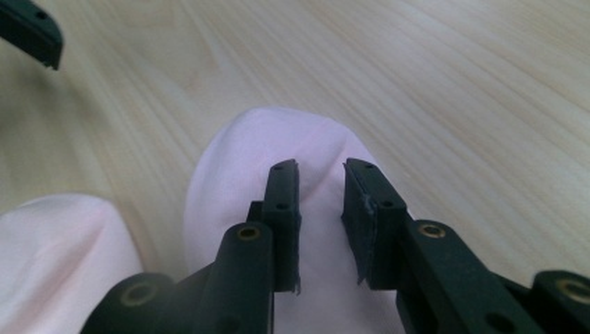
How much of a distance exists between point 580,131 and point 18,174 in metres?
0.24

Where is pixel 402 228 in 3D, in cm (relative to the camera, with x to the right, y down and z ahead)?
(2.6, 1.5, 7.2)

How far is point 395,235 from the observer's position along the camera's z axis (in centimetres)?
7.3

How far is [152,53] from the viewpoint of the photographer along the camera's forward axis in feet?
0.53

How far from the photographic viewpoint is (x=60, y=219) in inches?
4.40

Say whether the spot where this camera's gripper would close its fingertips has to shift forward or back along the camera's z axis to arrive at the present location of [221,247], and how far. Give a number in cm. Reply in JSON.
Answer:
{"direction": "back", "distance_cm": 4.9}

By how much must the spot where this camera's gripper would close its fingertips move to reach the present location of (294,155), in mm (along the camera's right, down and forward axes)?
(-9, -11, -7)

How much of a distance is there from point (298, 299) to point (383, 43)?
0.425 feet

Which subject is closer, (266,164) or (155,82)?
(266,164)

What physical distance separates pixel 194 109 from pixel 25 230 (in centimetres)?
7.8

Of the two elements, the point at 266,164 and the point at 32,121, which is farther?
the point at 32,121

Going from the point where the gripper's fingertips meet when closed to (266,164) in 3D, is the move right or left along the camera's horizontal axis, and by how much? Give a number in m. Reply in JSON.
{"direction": "left", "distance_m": 0.018}

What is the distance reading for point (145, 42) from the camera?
166 mm

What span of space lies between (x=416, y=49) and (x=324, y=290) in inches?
4.91

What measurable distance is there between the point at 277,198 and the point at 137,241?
6.8 centimetres

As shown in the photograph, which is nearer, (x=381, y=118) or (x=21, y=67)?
(x=381, y=118)

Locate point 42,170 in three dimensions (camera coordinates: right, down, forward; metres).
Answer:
(-0.109, 0.002, 0.129)

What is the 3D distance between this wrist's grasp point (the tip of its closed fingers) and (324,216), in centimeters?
1.2

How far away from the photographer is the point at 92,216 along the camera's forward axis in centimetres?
11.6

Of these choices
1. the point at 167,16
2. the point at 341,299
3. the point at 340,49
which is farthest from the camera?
the point at 167,16

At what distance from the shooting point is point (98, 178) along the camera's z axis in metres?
0.13

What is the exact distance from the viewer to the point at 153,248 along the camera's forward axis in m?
0.11

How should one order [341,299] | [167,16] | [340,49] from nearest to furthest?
1. [341,299]
2. [340,49]
3. [167,16]

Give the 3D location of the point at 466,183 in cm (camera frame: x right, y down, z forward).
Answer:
(6.7, 0.6, 11.6)

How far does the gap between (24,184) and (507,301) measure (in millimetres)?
168

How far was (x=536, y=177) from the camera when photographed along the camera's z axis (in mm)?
116

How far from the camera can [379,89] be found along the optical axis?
0.464 feet
